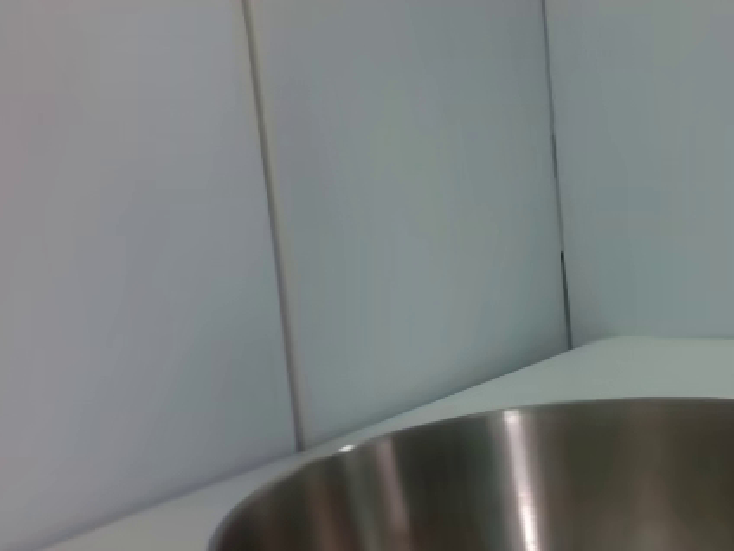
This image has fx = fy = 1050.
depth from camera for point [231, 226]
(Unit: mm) 710 mm.
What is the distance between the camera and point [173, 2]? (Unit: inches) 26.6 in.
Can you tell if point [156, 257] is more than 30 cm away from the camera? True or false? True.
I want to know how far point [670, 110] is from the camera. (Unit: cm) 91.9 cm.
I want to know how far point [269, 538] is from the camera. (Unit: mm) 337 mm.
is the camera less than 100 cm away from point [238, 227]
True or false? True.
